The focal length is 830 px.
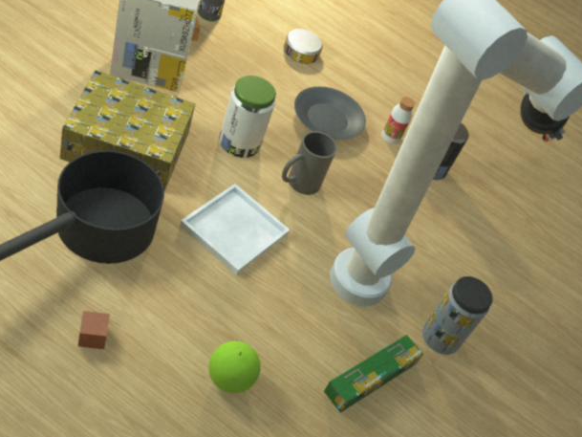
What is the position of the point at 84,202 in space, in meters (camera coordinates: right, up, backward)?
(-0.357, 0.028, -1.455)

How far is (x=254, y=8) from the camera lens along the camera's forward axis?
1941 mm

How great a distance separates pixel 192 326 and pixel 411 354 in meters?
0.367

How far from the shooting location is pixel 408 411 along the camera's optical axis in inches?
53.54

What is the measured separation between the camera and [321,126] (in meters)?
1.737

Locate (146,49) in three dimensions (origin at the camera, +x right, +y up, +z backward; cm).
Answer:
(-27.8, 32.6, -161.8)

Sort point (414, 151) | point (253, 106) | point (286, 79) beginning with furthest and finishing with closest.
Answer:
point (286, 79) → point (253, 106) → point (414, 151)

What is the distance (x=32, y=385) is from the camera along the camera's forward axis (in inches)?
48.26

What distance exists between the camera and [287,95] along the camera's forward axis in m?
1.778

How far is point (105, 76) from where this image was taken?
1551 mm

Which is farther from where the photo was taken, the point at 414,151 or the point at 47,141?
the point at 47,141

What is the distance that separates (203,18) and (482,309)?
0.934 metres

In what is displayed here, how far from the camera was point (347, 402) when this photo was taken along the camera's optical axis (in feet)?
4.266

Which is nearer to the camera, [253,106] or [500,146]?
[253,106]

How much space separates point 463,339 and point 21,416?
0.715 metres

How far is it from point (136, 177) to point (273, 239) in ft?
0.867

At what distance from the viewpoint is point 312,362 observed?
1.372m
